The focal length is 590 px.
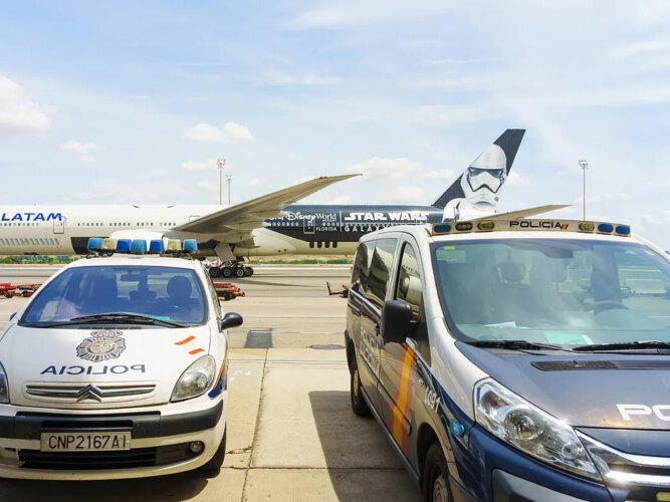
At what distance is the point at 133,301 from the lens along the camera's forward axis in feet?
17.1

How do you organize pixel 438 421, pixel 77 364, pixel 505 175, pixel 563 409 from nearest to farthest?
pixel 563 409 < pixel 438 421 < pixel 77 364 < pixel 505 175

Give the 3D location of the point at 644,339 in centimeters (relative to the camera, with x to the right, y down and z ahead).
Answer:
(175, 50, 339)

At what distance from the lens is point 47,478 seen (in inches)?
147

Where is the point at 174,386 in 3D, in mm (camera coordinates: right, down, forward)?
(-1107, 930, 4031)

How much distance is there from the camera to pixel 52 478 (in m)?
3.71

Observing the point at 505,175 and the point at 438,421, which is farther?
the point at 505,175

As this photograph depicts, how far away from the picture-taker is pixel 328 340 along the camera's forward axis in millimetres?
11306

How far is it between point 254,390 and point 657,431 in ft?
17.6

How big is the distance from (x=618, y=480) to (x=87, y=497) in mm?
3453

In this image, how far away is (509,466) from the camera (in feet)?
8.47

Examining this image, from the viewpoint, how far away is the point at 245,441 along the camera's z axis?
535cm

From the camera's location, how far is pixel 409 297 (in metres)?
4.21

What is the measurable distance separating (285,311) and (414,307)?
1190 centimetres

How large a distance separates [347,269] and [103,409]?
37.7 m

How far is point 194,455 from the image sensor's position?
4012 millimetres

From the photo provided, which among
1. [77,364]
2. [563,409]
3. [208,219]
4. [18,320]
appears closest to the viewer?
[563,409]

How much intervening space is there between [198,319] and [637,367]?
3.39 meters

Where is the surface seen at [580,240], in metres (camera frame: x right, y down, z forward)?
(1.72, -0.07, 4.20)

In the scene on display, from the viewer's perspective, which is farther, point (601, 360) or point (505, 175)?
point (505, 175)

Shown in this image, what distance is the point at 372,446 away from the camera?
527 centimetres

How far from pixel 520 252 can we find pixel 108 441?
295 centimetres

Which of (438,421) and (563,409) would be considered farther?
(438,421)
